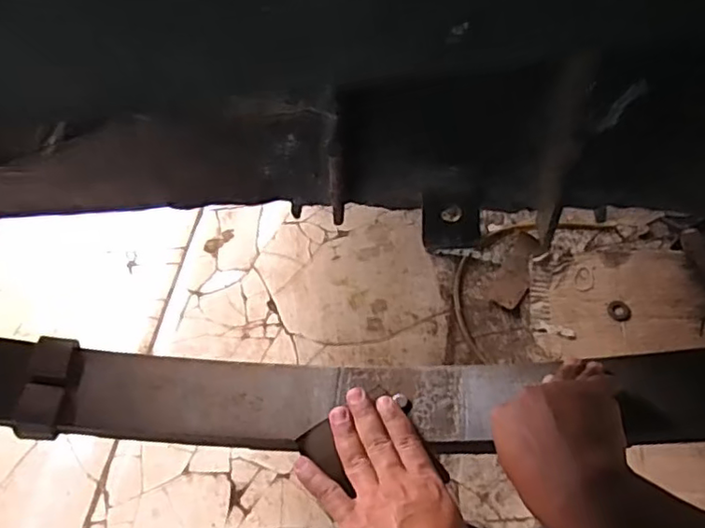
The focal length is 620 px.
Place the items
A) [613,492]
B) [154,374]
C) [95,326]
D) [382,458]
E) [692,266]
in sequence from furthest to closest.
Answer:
[95,326] → [692,266] → [154,374] → [382,458] → [613,492]

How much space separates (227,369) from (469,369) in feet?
0.643

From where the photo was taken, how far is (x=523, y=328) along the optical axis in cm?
76.4

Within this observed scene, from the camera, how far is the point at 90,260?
98.3 cm

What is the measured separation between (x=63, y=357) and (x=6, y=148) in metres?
0.408

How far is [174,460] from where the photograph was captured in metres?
0.787

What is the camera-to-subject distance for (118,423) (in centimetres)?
49.5

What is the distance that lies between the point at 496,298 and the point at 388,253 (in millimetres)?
168

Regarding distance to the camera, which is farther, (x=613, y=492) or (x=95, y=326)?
(x=95, y=326)

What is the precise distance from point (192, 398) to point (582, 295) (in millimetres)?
492

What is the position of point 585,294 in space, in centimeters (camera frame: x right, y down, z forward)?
(30.0, 4.1, 75.6)

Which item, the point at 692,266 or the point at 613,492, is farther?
the point at 692,266

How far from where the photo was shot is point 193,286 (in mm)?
920

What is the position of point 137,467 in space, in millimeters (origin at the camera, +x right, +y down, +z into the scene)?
(-257, 253, 796)

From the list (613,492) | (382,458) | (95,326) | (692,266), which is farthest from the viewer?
(95,326)

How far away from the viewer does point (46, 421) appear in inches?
19.15

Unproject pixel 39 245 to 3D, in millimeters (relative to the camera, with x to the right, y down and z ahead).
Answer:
(-452, -24, 976)

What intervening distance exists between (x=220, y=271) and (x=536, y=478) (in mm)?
650

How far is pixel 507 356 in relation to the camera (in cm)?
75.7

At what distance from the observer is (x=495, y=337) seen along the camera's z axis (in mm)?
772

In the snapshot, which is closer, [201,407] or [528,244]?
[201,407]

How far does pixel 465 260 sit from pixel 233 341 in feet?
1.087

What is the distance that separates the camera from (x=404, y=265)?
853mm
